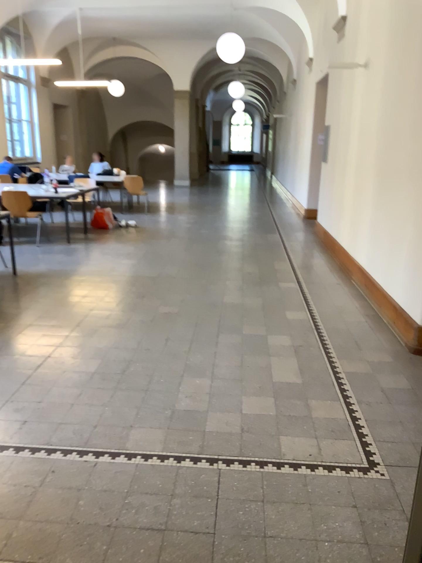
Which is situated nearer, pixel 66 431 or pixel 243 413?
pixel 66 431

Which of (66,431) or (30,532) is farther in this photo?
(66,431)

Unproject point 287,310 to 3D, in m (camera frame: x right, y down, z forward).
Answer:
(0.73, 0.33, 4.41)

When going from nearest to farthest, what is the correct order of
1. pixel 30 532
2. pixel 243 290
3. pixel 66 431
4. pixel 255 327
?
pixel 30 532 < pixel 66 431 < pixel 255 327 < pixel 243 290

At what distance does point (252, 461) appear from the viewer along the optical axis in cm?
230

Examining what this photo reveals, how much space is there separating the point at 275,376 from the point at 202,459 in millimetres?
1021

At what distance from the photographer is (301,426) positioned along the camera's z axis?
2611mm

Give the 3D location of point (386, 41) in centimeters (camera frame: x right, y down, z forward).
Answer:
(165, -218, 438)

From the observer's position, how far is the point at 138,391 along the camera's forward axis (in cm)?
295

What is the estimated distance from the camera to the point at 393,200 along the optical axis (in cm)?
427

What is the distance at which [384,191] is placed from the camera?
4465mm

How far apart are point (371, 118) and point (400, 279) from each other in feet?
6.15

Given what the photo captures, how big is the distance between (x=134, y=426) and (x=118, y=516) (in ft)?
2.14

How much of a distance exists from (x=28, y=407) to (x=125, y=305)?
1.78 meters

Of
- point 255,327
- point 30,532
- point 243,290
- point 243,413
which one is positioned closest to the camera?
point 30,532

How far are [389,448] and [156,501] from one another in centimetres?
122

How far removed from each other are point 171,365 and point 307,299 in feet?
6.23

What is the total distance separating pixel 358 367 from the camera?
3.32 m

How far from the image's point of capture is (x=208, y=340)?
3.73m

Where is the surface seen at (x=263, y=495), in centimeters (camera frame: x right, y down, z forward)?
(24, 98, 209)

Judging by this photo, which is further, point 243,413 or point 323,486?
point 243,413

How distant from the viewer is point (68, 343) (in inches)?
142

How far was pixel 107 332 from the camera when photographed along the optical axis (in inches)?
151
